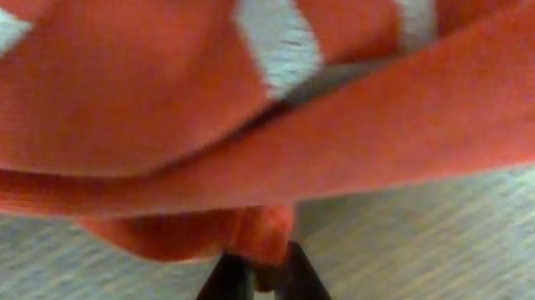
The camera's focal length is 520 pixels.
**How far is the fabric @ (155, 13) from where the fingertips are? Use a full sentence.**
The separation between the fingertips and the fabric @ (155, 13) measures 5.2 cm.

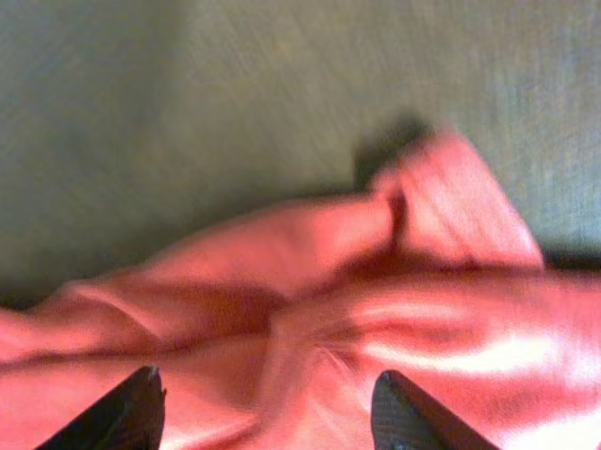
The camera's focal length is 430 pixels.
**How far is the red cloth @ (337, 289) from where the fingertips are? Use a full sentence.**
The separation between the fingertips and the red cloth @ (337, 289) measures 4.5 cm.

